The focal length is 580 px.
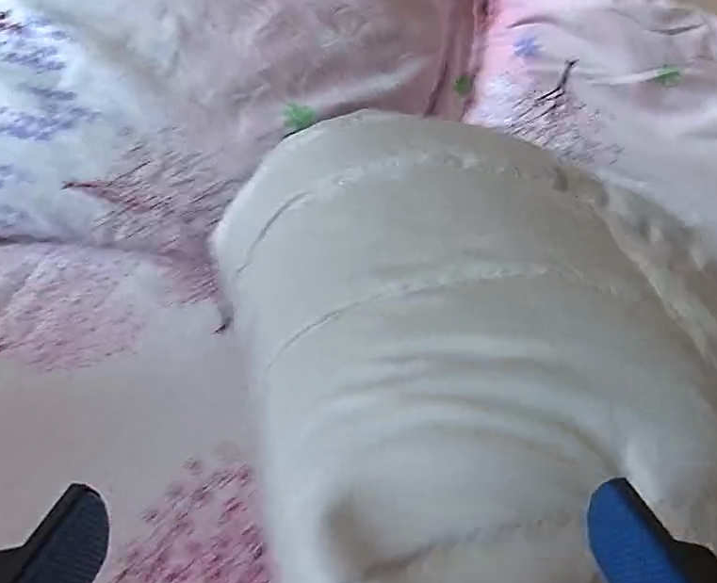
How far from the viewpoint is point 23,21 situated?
36.4cm

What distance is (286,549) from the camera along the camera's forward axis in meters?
0.147

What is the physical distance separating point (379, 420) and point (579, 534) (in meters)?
0.061

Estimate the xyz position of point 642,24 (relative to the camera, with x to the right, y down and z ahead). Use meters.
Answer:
(0.237, -0.228, 0.408)

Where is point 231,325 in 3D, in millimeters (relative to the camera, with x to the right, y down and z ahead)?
(-84, 22, 377)

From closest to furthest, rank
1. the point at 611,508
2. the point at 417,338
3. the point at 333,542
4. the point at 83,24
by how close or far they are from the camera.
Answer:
the point at 611,508 → the point at 333,542 → the point at 417,338 → the point at 83,24

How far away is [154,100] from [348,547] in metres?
0.352

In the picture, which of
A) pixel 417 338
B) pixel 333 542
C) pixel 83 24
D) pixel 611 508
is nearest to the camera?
pixel 611 508

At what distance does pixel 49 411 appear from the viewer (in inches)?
10.65

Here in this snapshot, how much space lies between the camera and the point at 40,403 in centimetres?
27.3

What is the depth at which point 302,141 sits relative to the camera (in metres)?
0.308

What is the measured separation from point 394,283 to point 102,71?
1.017 ft

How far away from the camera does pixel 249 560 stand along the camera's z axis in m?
0.226

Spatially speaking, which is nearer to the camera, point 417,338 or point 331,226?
point 417,338

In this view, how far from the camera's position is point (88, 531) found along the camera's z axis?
0.305ft

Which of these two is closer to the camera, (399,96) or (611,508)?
(611,508)

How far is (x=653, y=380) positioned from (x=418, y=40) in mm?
366

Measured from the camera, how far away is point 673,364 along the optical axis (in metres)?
0.171

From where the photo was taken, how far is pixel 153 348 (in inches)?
13.22

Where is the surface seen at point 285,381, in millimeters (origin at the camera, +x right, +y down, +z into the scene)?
(-24, 29, 186)

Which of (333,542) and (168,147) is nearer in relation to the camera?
(333,542)

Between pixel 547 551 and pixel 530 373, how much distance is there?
0.052 metres

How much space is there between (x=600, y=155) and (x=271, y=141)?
0.886ft
